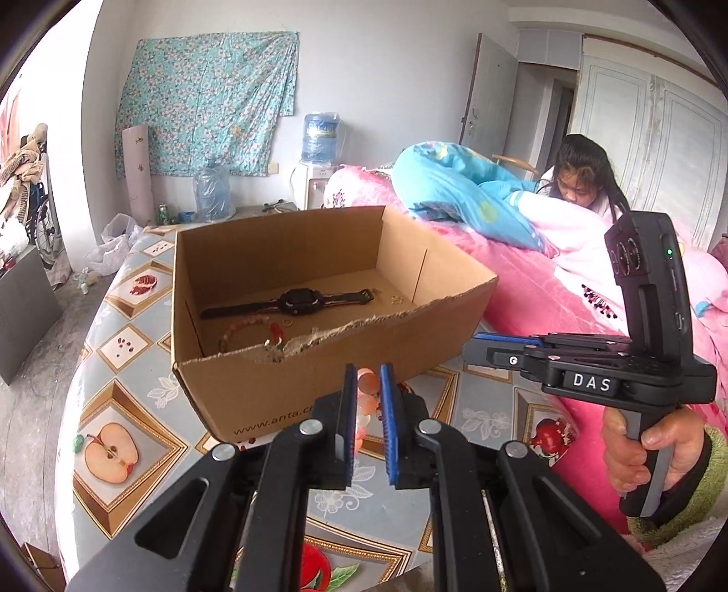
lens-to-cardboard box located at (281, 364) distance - 18 cm
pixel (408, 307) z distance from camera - 39 cm
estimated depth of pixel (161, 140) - 128 cm
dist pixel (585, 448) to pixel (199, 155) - 227 cm
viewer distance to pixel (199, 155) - 150 cm
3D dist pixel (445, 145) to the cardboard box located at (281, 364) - 73 cm
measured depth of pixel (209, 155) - 154 cm
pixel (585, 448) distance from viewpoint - 22 cm
